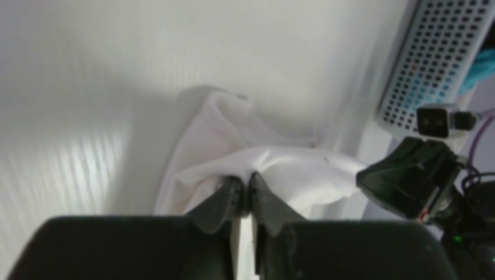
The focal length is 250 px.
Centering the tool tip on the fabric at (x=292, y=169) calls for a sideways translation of 34 mm to the right.
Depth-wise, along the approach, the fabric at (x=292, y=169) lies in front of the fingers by 23 mm.
